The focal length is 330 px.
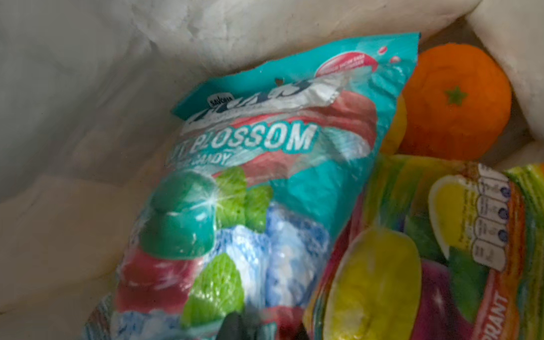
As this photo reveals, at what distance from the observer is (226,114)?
0.124 metres

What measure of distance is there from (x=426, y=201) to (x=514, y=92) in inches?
3.68

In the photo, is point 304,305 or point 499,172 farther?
point 499,172

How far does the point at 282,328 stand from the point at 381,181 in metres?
0.083

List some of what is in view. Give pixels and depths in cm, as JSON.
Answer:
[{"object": "multicoloured packet", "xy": [439, 293], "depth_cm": 13.1}, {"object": "orange", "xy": [454, 101], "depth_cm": 18.1}, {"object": "teal snack packet", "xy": [243, 185], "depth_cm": 10.7}]

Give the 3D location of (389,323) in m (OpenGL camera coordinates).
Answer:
(0.042, -0.052, -0.129)

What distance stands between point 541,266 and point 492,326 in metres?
0.029

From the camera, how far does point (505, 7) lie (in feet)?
0.472

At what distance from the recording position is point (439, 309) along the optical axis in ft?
0.425

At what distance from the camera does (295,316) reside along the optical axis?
8.6cm

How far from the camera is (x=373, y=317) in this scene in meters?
0.129

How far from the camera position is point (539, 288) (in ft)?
0.427

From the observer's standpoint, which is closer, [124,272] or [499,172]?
[124,272]

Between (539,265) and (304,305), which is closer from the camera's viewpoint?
(304,305)

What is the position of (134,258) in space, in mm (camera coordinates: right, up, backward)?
(-49, -29, -118)

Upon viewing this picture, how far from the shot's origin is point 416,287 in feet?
0.430

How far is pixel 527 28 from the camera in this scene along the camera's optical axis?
0.467 feet

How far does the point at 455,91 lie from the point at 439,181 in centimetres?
6.6
